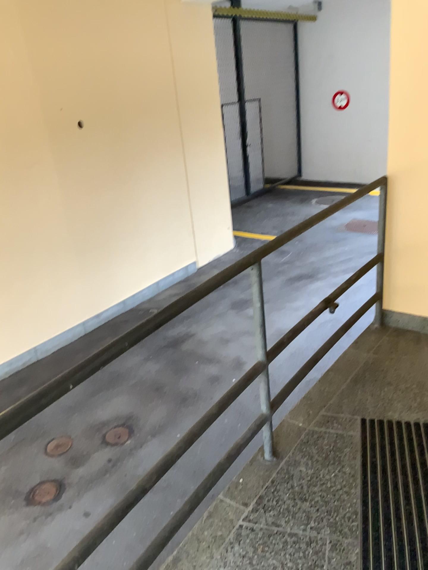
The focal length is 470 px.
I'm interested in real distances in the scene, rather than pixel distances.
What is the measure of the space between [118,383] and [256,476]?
2.46 meters

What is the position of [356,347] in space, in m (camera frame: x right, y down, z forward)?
(0.85, 0.41, 2.82)

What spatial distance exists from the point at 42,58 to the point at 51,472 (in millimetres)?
3602

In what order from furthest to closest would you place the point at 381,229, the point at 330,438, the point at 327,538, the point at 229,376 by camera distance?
the point at 229,376, the point at 381,229, the point at 330,438, the point at 327,538

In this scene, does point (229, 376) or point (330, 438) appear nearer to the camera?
point (330, 438)

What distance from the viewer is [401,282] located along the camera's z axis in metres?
2.87

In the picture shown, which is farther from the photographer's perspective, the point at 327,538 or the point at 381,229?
the point at 381,229

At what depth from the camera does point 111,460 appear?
3.44 meters

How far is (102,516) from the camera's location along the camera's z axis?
165 cm

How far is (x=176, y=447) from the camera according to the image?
1471 millimetres

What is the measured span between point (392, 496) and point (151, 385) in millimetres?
2668

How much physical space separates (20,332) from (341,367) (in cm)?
331

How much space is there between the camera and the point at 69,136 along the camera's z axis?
15.6ft

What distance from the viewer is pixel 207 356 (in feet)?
14.9

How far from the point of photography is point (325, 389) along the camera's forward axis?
2.42m

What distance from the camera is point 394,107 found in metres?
2.58

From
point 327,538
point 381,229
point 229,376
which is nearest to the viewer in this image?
point 327,538

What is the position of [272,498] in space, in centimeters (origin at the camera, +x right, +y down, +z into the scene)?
(23, 84, 182)

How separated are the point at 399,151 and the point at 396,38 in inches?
22.9

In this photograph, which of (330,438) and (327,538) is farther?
(330,438)

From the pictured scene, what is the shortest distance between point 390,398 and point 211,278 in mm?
1308

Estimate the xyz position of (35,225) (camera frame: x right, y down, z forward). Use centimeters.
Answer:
(-172, -52, 462)

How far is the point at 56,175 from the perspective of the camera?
4719 millimetres
